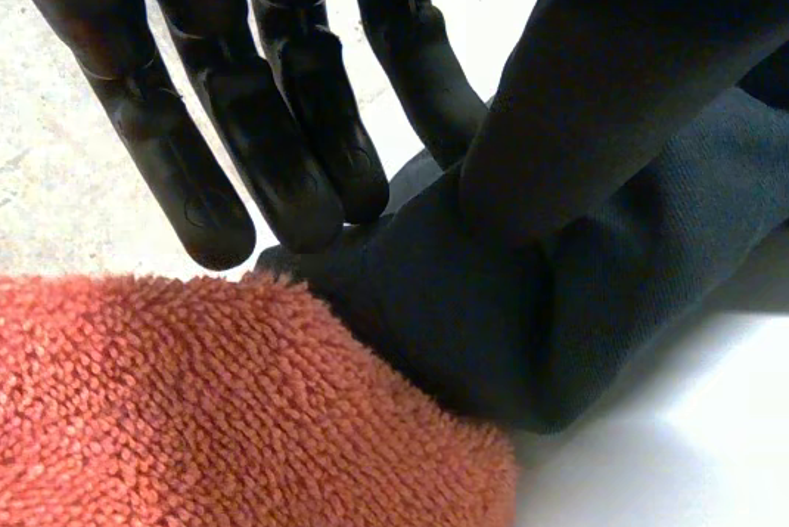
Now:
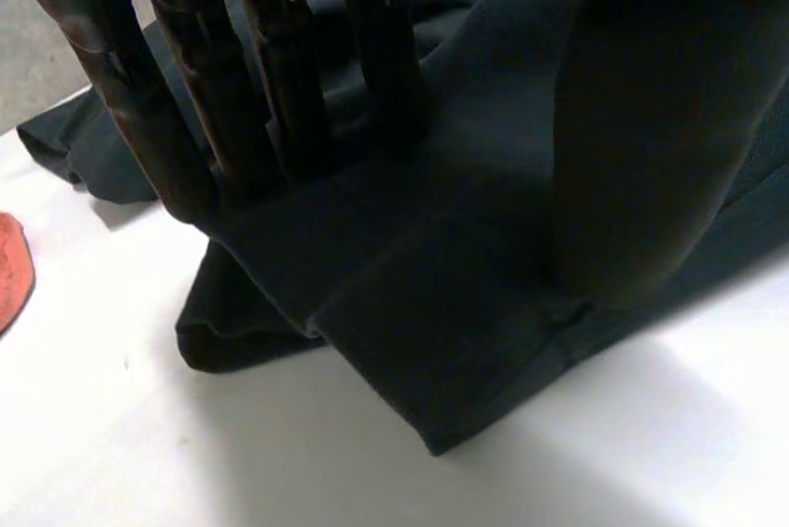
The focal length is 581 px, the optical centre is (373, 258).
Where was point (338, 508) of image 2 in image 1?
out of view
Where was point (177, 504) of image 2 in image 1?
out of view
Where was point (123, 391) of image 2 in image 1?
out of view
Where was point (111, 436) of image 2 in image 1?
out of view
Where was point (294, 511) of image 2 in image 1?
out of view
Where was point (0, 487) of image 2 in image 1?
out of view
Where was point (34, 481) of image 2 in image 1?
out of view
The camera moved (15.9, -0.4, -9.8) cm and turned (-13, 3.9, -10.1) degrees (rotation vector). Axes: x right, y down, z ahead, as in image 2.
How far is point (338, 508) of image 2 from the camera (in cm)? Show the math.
In image 1: out of view, so can't triangulate
Estimated depth ~ 12.6 cm
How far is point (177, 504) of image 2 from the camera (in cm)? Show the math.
In image 1: out of view, so can't triangulate
Estimated depth ~ 13.8 cm
